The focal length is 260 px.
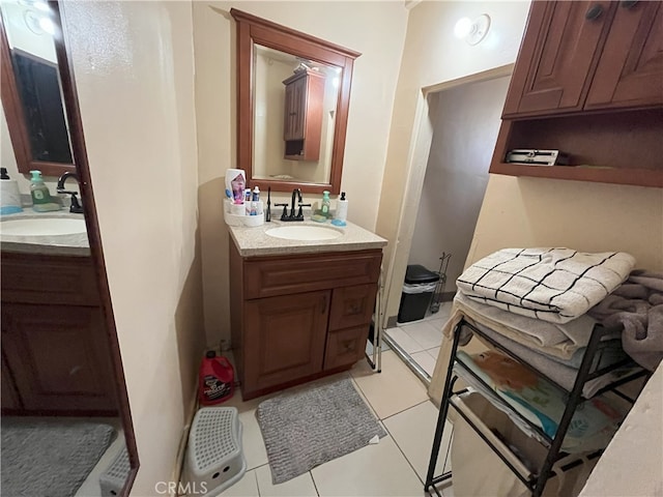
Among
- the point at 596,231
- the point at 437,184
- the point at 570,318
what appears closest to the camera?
the point at 570,318

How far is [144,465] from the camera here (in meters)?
0.66

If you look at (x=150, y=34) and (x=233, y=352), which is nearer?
(x=150, y=34)

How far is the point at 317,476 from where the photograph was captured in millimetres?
1082

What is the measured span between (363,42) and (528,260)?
153 centimetres

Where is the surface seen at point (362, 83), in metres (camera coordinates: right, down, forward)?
(0.19, -1.02, 1.61)

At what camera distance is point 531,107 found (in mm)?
801

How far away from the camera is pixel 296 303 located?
49.4 inches

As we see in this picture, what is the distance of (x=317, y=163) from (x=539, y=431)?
154 centimetres

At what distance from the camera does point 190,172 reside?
123cm

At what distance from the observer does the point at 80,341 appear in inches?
15.9

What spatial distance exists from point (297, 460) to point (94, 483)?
92 cm

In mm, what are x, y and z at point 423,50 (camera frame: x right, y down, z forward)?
(530, -1148, 1501)

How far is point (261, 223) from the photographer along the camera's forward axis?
1.43 meters

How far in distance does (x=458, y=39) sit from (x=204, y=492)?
7.49 feet

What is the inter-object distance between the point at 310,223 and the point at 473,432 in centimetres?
125

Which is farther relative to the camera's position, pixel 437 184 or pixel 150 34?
pixel 437 184

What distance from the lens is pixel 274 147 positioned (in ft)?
4.99

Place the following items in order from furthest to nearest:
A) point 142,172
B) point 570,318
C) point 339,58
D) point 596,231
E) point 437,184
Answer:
point 437,184 > point 339,58 > point 596,231 > point 142,172 > point 570,318

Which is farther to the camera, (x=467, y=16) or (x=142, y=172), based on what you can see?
(x=467, y=16)

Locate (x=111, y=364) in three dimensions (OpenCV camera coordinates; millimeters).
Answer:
(-407, 215, 479)

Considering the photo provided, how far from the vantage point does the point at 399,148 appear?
171 cm

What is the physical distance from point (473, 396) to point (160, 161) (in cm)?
134
